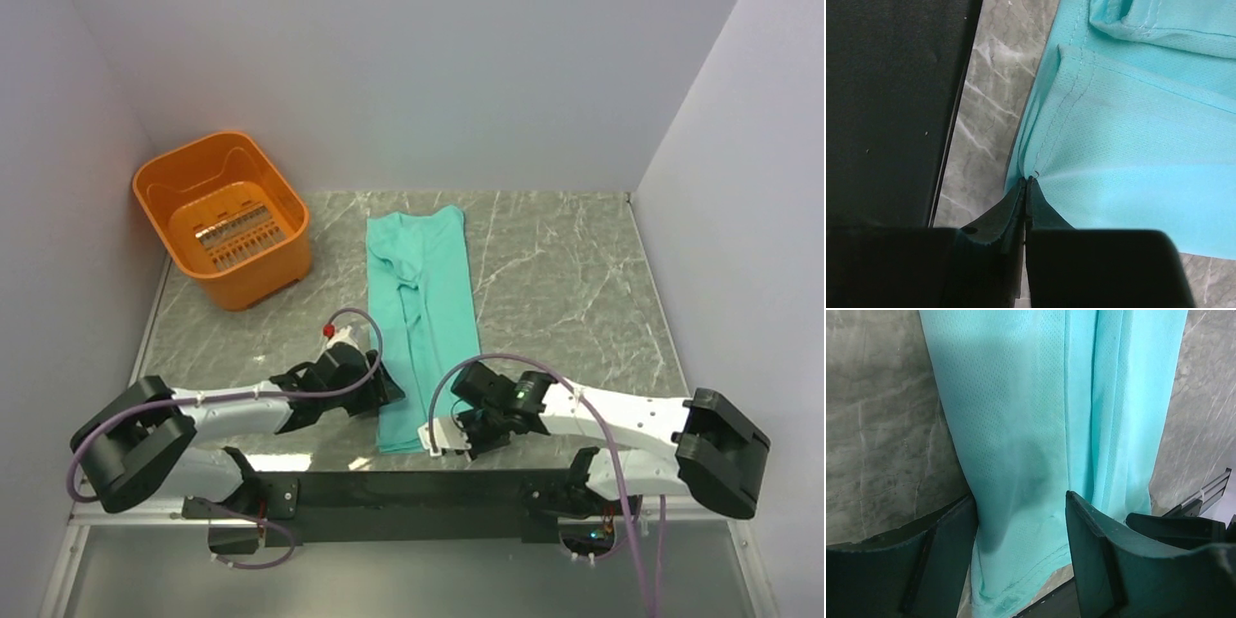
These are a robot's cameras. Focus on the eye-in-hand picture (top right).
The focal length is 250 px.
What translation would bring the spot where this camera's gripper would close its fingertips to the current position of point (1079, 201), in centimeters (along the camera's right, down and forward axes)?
(3.3, 1.2, 0.9)

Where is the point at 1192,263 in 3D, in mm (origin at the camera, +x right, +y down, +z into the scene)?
(134, 94, 212)

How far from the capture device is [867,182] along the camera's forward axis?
0.497 feet

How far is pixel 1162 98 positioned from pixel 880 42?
142 mm

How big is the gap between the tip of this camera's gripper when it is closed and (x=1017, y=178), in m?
0.008

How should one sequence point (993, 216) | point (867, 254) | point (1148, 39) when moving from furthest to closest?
1. point (1148, 39)
2. point (993, 216)
3. point (867, 254)

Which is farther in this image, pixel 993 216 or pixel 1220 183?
pixel 1220 183

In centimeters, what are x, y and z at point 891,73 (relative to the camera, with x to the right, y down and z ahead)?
(-7.1, -3.9, 12.2)

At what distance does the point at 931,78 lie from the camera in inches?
4.94

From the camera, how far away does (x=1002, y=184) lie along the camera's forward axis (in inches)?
6.31

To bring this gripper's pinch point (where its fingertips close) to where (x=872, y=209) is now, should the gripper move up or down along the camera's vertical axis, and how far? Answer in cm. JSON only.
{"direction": "down", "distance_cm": 1.8}

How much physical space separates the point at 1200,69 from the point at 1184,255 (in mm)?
154

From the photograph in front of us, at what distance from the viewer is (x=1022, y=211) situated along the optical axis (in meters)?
0.100

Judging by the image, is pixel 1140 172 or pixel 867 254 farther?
pixel 1140 172

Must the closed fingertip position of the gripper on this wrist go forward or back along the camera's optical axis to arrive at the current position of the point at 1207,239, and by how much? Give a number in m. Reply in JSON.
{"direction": "forward", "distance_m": 0.037}

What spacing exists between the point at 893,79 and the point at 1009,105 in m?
0.059

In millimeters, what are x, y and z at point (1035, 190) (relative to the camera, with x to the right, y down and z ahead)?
(0, 18, 121)

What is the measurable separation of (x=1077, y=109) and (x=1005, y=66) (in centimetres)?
4.3

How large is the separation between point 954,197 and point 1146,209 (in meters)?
0.127

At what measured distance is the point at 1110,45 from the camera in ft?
0.401

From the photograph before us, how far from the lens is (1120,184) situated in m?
0.154

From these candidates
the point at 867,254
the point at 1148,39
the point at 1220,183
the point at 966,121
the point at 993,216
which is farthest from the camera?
the point at 1220,183

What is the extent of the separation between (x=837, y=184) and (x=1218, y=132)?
0.744ft

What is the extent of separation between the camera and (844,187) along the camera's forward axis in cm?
15.2

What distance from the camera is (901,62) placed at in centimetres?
12.0

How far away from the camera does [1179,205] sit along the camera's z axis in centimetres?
16.7

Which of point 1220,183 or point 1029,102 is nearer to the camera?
point 1029,102
